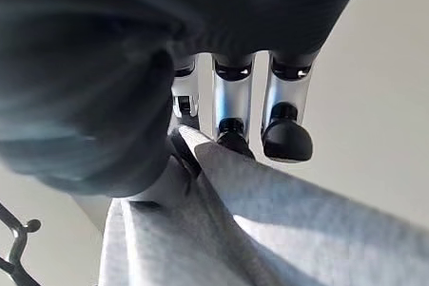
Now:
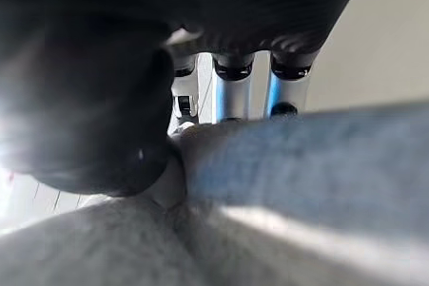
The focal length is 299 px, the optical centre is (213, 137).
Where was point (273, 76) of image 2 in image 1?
on the gripper
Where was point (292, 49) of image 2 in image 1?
on the gripper
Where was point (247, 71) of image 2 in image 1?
on the gripper
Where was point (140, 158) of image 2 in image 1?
on the gripper
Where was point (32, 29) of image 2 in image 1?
on the gripper
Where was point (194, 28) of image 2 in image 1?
on the gripper
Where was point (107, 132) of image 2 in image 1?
on the gripper
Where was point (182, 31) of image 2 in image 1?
on the gripper
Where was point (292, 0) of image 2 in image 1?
on the gripper
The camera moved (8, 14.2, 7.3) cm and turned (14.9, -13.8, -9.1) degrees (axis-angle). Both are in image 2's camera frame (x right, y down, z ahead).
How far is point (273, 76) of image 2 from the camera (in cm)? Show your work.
Same point in image 1: it moves with the camera, so can't triangulate
Depth: about 14.0 cm
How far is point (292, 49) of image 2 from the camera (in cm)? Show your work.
Same point in image 1: it moves with the camera, so can't triangulate
Depth: about 9.9 cm
